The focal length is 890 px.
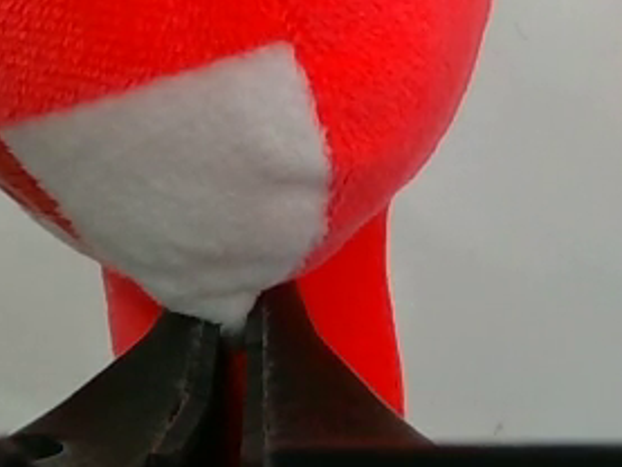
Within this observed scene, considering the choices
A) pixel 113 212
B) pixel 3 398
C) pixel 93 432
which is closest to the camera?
pixel 93 432

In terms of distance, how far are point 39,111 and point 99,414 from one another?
3.2 centimetres

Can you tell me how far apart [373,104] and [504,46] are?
0.33 meters

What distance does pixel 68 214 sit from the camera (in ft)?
0.33

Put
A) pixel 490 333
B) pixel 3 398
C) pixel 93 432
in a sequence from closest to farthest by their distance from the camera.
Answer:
1. pixel 93 432
2. pixel 3 398
3. pixel 490 333

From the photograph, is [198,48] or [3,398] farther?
[3,398]

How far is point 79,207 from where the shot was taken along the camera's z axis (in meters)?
0.10

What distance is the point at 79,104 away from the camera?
92 mm

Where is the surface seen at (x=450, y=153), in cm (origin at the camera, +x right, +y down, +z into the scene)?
(6.2, -3.6, 39.8)

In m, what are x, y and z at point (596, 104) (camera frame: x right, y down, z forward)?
(0.133, -0.061, 0.417)

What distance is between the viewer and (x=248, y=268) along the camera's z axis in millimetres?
107

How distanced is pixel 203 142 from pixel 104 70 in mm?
13

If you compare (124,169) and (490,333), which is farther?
(490,333)

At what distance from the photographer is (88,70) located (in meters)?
0.09

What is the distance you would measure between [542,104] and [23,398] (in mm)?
259

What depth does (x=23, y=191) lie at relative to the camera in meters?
0.10

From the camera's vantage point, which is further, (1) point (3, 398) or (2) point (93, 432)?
(1) point (3, 398)

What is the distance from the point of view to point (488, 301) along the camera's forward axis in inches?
15.75

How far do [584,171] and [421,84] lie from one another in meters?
0.34

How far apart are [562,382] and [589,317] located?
0.03 meters

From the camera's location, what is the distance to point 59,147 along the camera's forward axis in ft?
0.31

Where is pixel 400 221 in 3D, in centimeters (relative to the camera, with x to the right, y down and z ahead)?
(3.9, -0.6, 39.1)

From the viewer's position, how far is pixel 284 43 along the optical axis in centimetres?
8.9
